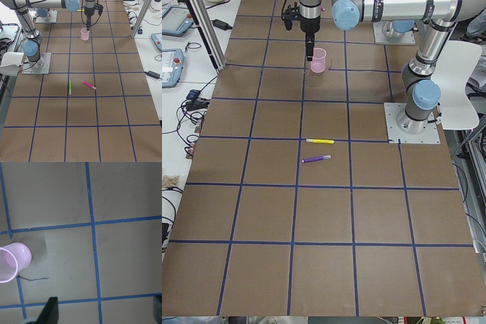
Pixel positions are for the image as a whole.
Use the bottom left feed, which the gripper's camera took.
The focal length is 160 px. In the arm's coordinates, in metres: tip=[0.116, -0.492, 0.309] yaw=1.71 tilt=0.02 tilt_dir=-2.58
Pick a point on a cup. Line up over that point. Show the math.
Cup: at (4, 263)
Where the gripper would land: (98, 252)
Gap right in the image: about -0.275 m
Gap up in the image: about -0.024 m
Image right, in the arm's axes = (cos(yaw), sin(yaw)) = (cos(1.71), sin(1.71)) = (-0.139, 0.990)
Image up, in the arm's axes = (-sin(yaw), cos(yaw)) = (-0.990, -0.139)
Move = gap right * image right + gap up * image up = -0.275 * (-0.139, 0.990) + (-0.024) * (-0.990, -0.139) = (0.062, -0.269) m
Goal = tip + move = (0.116, -0.492) + (0.062, -0.269) = (0.178, -0.761) m
Length of the move = sqrt(0.062^2 + (-0.269)^2) = 0.276 m
Lined up to begin with (within 0.02 m)? 0.276 >= 0.02, so no
